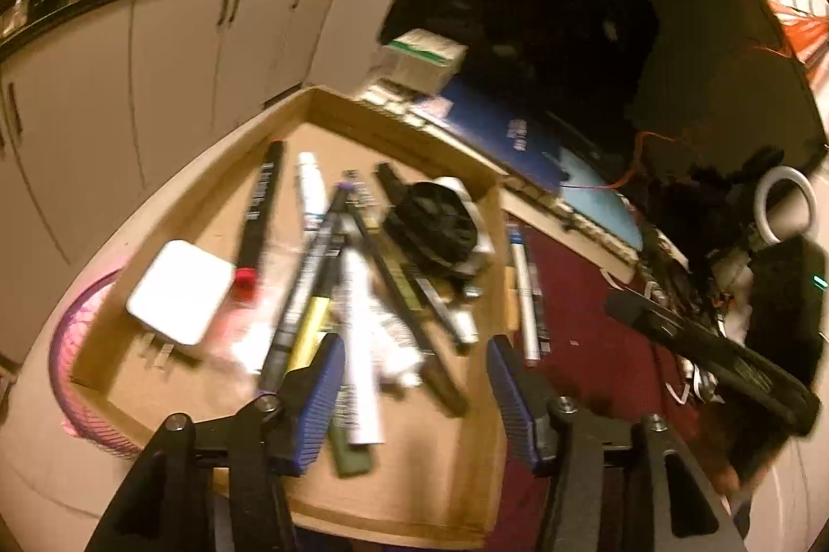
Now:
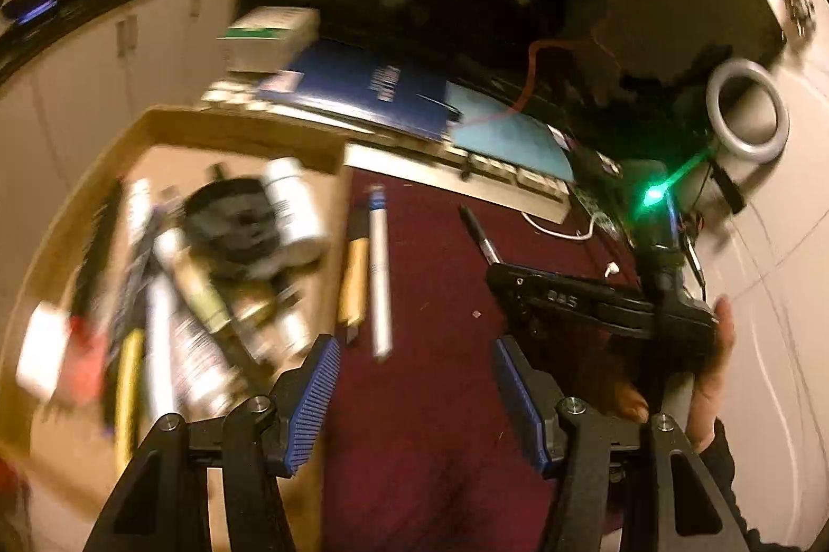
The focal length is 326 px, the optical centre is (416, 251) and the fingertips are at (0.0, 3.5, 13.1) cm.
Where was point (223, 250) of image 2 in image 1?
[432, 244]
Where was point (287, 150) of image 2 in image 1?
[443, 170]
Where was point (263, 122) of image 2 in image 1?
[428, 138]
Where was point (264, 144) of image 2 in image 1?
[421, 158]
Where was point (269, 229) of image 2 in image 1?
[473, 237]
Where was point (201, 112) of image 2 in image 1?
[371, 110]
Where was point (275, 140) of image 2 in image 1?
[434, 158]
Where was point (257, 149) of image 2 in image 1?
[411, 160]
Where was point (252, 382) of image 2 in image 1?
[441, 368]
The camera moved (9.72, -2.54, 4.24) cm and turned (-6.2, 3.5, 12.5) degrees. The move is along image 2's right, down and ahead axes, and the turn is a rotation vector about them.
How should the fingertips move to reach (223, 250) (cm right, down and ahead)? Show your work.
In image 1: (432, 244)
Lens distortion: too large to triangulate
Depth ≈ 14.5 cm
Right of the camera ≈ -9.8 cm
Down from the camera ≈ 0.0 cm
Offset = (right, down, depth) - fingertips = (-9.8, 0.0, 14.5) - (0.0, 3.5, 13.1) = (-9.8, -3.5, 1.4) cm
Would the fingertips close on that exact spot? no
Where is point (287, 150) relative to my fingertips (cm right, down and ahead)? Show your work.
In image 1: (443, 170)
Lens distortion: too large to triangulate
Depth ≈ 25.7 cm
Right of the camera ≈ -11.2 cm
Down from the camera ≈ -8.7 cm
Offset = (right, down, depth) - fingertips = (-11.2, -8.7, 25.7) - (0.0, 3.5, 13.1) = (-11.2, -12.2, 12.6) cm
Would the fingertips close on that exact spot? no
